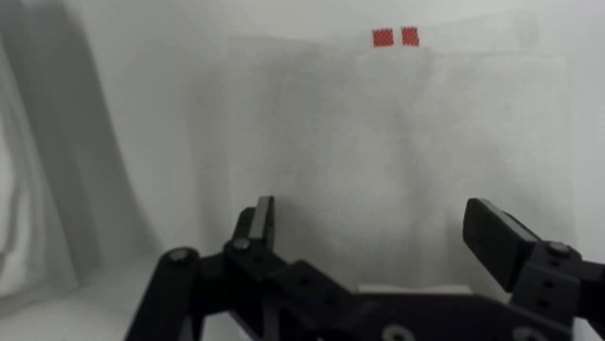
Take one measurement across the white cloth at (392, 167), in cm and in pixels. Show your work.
Actual size ~ 17.8 cm
Edges: (229, 158), (569, 178)
Size in the image = sqrt((569 - 229)**2 + (178 - 158)**2) = 341 px
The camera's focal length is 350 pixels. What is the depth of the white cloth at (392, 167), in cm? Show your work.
Depth = focal length * actual size / size in the image = 350 * 17.8 / 341 = 18.3 cm
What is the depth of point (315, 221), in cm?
17.3
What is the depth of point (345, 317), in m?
0.08
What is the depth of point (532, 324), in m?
0.08
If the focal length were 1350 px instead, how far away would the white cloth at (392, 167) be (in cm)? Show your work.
Depth = focal length * actual size / size in the image = 1350 * 17.8 / 341 = 70.5 cm
